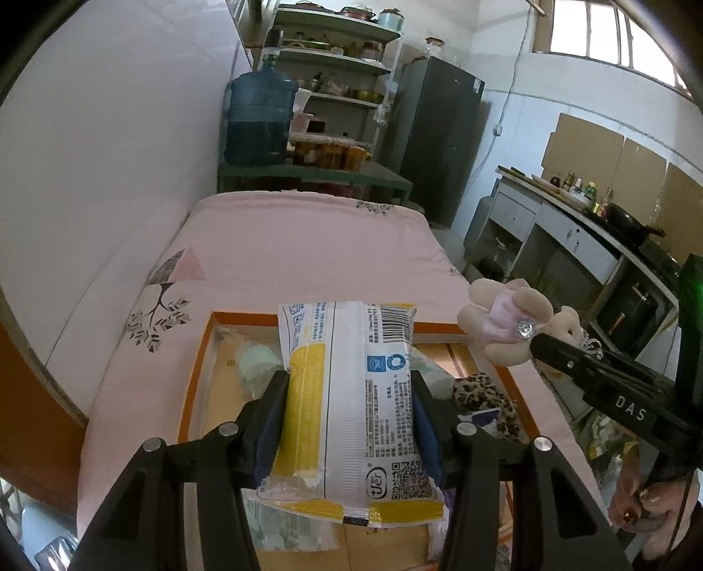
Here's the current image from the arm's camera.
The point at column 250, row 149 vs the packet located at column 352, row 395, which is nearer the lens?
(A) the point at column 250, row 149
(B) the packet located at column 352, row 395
(B)
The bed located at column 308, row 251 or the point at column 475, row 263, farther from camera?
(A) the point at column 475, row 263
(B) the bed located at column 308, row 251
(A)
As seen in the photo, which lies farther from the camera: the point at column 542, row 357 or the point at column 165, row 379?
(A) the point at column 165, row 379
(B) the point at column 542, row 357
(A)
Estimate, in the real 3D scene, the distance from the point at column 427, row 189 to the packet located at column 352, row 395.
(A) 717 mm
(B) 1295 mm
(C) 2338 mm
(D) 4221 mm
(C)
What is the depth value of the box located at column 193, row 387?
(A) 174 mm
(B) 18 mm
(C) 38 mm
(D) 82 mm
(A)
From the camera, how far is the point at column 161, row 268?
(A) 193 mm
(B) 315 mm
(B)
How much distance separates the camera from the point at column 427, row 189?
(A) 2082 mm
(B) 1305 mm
(A)
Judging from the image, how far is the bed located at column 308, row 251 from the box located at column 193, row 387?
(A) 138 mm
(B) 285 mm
(B)
